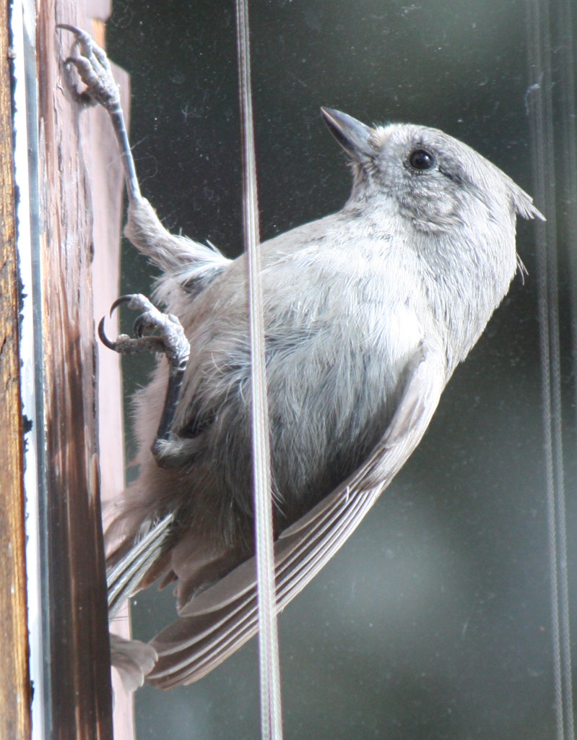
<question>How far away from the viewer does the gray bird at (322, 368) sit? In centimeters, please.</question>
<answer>16.7 cm.</answer>
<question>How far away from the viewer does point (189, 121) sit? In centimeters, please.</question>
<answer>16.5 cm.</answer>
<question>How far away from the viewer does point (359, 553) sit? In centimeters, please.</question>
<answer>18.4 cm.</answer>
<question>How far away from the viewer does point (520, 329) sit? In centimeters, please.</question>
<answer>17.9 cm.</answer>
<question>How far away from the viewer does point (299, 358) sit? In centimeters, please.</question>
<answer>16.7 cm.</answer>
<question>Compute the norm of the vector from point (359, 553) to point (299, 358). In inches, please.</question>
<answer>1.6 in.</answer>
